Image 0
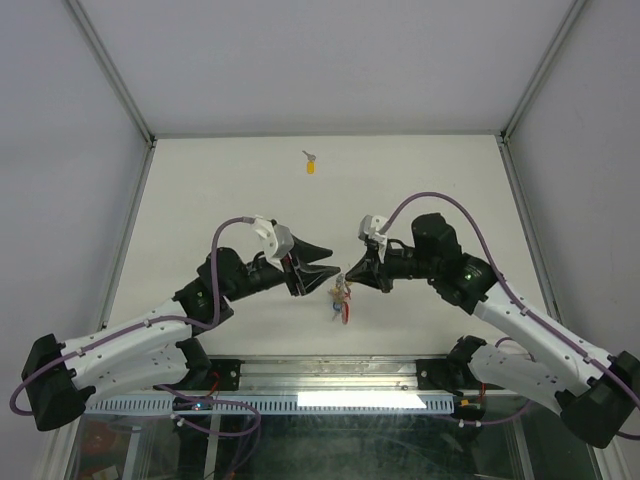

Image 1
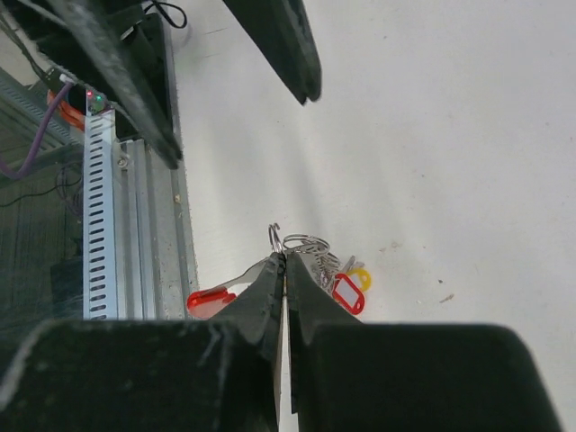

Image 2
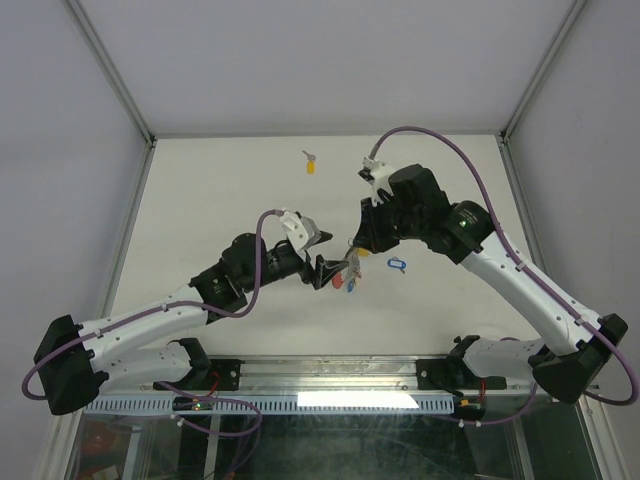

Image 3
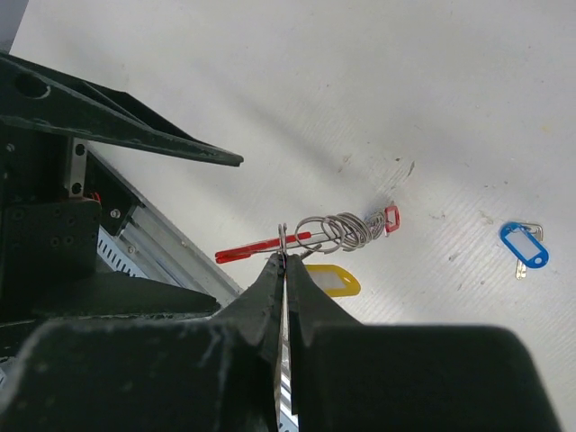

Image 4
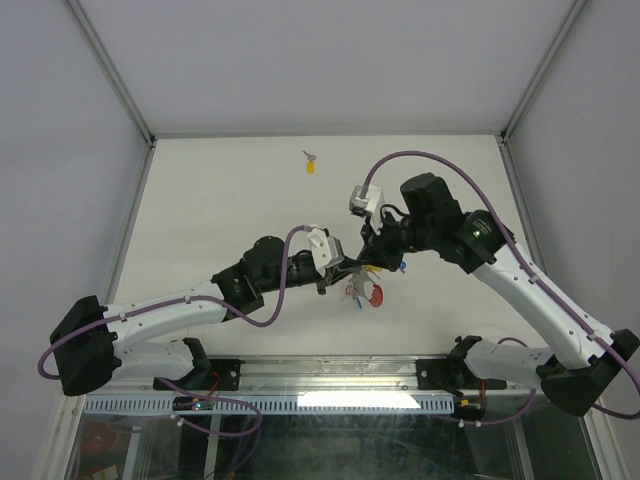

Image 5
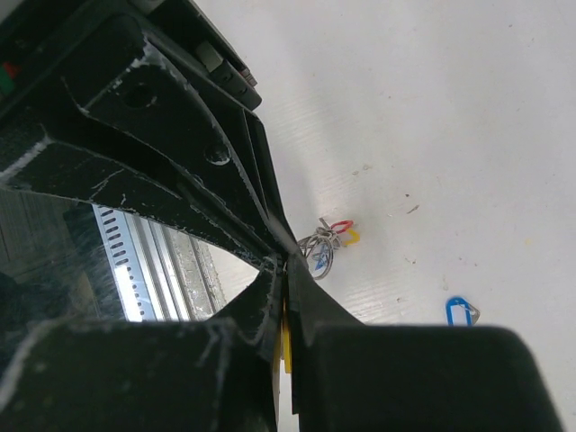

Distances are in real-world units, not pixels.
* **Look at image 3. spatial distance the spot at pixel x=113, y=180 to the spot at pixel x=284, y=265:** 44.1 centimeters
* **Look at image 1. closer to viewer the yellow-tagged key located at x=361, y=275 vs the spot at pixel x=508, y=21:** the yellow-tagged key located at x=361, y=275
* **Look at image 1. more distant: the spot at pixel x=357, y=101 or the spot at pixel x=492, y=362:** the spot at pixel x=357, y=101
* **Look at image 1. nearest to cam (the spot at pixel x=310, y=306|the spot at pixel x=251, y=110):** the spot at pixel x=310, y=306
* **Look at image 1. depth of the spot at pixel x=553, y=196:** 34.3 centimeters
